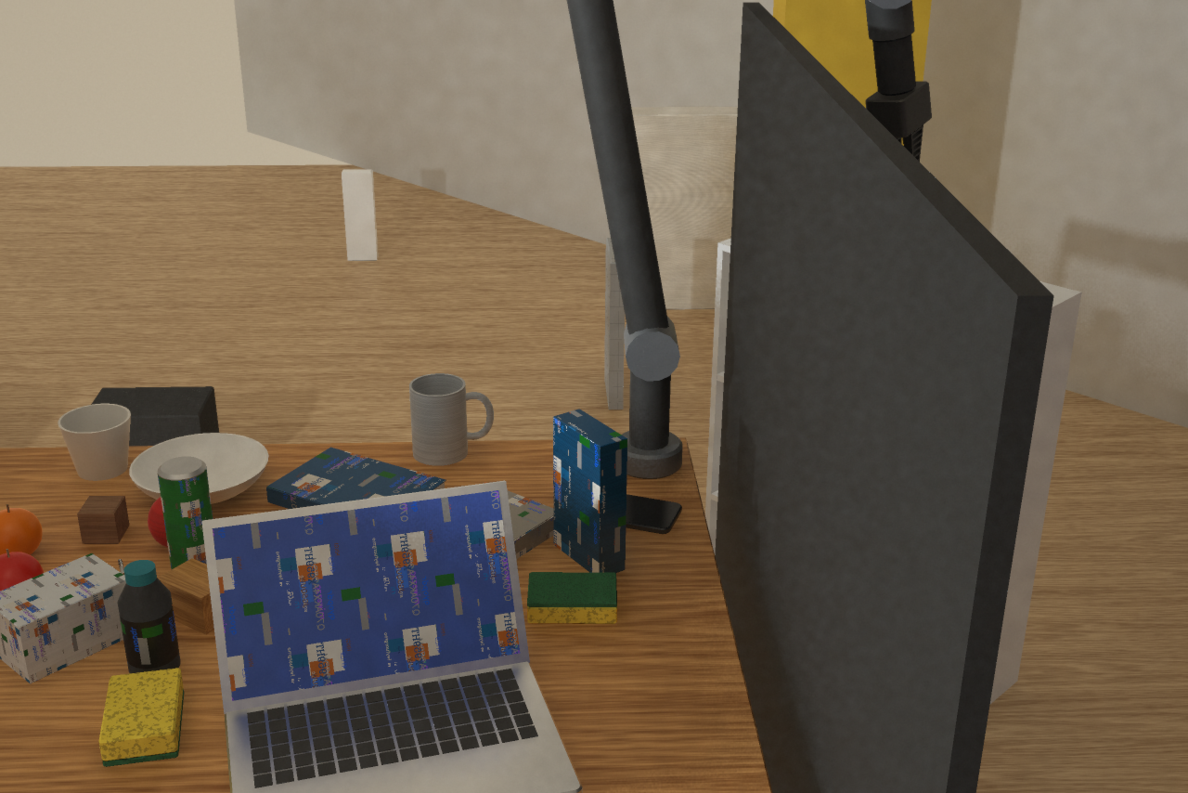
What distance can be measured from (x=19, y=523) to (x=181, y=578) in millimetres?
242

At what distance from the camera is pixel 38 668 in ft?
4.549

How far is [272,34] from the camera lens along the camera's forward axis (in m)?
6.167

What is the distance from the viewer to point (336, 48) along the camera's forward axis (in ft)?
19.215

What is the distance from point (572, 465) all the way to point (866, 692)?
54.6cm

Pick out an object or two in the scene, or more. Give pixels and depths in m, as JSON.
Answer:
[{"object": "bottle", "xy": [148, 620], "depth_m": 1.363}, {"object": "mug", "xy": [443, 419], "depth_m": 1.797}]

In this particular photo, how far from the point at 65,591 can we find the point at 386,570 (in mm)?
341

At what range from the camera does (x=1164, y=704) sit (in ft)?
8.453

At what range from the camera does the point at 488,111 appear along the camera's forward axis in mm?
5282

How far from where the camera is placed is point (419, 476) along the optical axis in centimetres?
174.8

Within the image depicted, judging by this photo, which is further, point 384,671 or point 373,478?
point 373,478

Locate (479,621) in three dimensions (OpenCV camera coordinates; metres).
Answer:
(-0.117, 0.230, 1.397)

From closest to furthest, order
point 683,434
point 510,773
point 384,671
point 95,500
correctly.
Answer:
point 510,773 < point 384,671 < point 95,500 < point 683,434

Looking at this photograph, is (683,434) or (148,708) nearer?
(148,708)

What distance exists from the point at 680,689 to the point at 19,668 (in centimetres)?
67.3

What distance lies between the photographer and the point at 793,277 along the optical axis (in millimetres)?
1378

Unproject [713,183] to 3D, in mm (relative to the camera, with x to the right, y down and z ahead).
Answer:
(372, -665, 4266)

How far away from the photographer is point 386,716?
1321 mm
